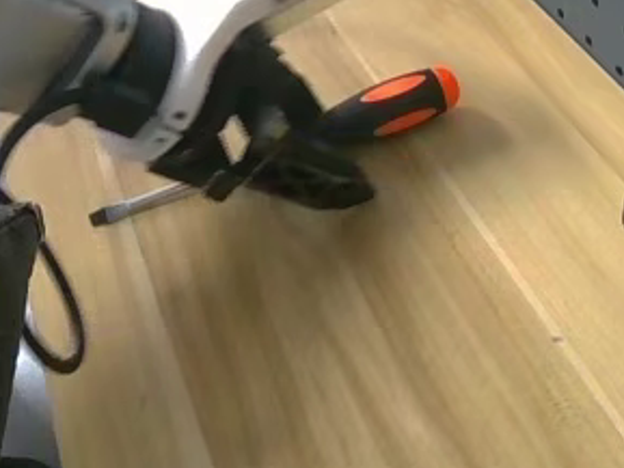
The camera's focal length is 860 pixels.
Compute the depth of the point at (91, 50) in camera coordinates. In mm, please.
281 millimeters.

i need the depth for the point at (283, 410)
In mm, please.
Maybe 335 millimeters.

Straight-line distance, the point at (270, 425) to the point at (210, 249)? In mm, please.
Somewhere around 90 millimeters.

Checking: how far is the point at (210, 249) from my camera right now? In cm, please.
It's 38.6 centimeters away.

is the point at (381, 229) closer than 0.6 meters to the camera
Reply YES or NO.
YES

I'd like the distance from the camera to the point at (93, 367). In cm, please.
That's 35.7 centimeters.

